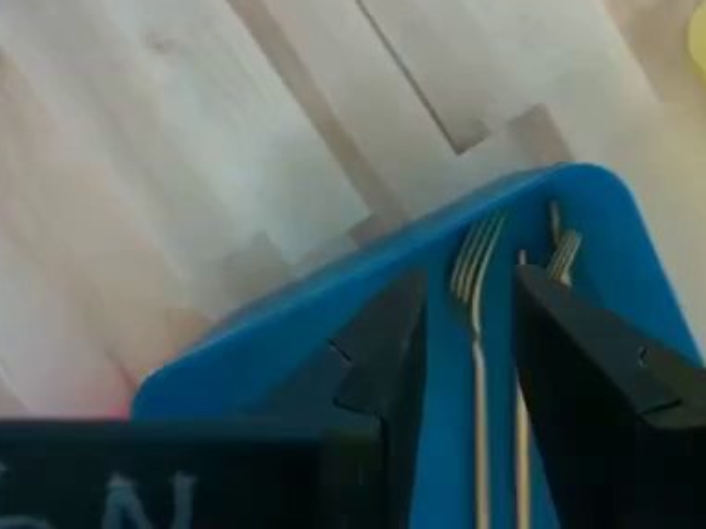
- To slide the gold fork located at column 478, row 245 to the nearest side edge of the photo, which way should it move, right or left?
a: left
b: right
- b
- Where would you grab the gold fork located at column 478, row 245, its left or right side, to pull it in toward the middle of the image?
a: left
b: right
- a
